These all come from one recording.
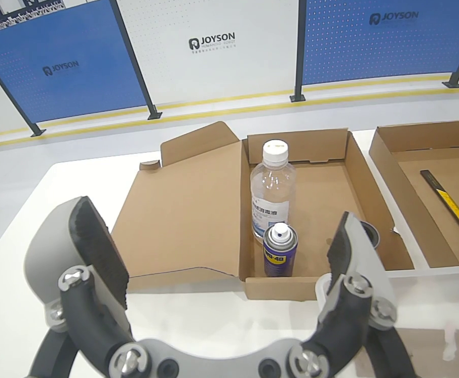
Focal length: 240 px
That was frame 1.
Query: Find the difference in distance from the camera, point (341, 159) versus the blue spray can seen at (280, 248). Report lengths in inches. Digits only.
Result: 9.1
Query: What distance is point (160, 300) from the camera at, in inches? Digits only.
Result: 14.3
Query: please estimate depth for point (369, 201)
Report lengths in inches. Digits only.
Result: 16.0
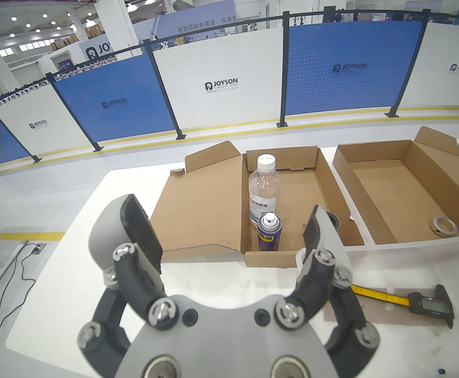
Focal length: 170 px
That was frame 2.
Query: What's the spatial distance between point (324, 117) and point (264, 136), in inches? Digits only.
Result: 36.0
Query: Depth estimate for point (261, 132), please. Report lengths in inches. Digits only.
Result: 88.3
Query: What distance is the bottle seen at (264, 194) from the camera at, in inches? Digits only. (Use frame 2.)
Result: 12.4
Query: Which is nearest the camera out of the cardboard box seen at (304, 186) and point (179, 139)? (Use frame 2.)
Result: cardboard box seen at (304, 186)
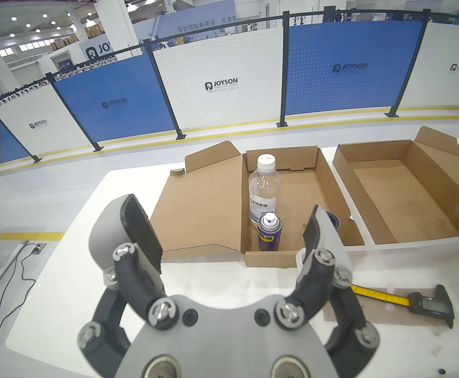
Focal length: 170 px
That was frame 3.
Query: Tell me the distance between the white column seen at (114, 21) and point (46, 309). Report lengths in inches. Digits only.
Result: 118.3
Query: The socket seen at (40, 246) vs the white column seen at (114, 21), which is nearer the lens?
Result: socket
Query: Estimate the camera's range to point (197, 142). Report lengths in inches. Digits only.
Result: 91.3
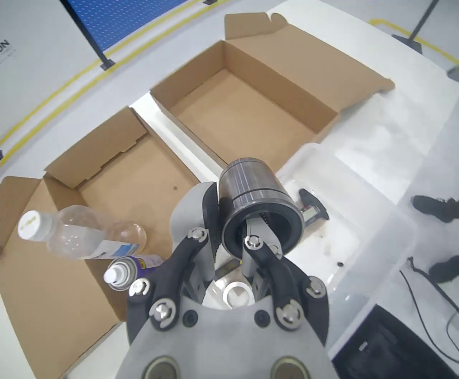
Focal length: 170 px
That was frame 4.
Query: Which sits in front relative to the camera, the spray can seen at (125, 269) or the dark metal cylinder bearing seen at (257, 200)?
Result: dark metal cylinder bearing
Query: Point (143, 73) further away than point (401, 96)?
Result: Yep.
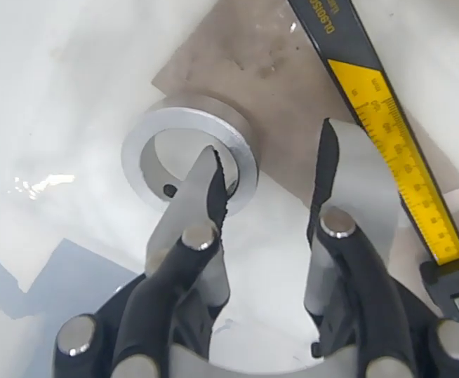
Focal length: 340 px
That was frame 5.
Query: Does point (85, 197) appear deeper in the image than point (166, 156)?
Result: Yep.
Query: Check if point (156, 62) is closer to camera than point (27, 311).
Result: Yep.
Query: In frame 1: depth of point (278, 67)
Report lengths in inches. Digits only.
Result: 89.7
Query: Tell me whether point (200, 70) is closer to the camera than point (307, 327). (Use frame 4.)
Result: Nope.
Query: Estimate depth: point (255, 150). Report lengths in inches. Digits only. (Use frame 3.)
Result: 19.9
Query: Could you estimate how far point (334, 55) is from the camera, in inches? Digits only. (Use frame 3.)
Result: 69.7
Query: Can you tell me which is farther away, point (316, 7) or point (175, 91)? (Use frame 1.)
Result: point (175, 91)
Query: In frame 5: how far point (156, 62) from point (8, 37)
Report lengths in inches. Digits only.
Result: 2.1
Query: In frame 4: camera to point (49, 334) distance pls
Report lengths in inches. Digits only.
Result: 10.5
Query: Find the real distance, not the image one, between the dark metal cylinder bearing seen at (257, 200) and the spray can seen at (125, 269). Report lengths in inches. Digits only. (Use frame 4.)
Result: 8.0
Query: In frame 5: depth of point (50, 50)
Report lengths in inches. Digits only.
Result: 4.6
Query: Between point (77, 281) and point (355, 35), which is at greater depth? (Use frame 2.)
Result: point (355, 35)
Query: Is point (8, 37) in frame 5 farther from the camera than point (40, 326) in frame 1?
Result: Nope.
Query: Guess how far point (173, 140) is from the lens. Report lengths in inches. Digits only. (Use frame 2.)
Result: 97.6
